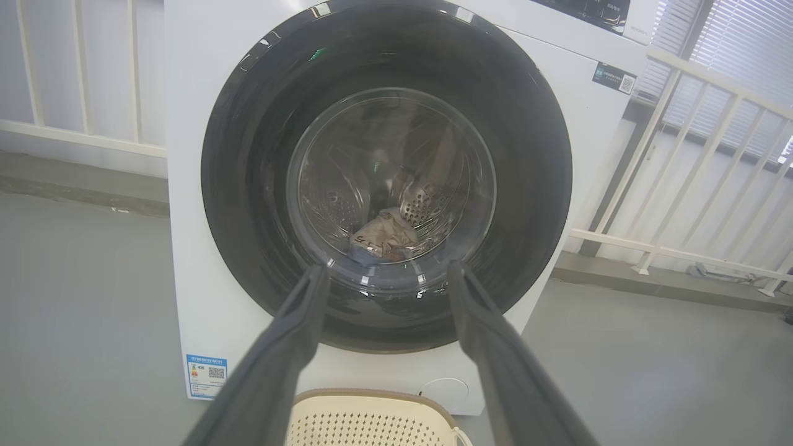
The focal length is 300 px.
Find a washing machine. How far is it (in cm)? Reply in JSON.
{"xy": [392, 126], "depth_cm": 40.9}
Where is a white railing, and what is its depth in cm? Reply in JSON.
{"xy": [653, 248], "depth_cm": 162.6}
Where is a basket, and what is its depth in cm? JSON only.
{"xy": [342, 417], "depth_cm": 52.0}
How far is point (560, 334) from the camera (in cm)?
105.9
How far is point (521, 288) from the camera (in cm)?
45.8
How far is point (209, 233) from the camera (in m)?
0.417
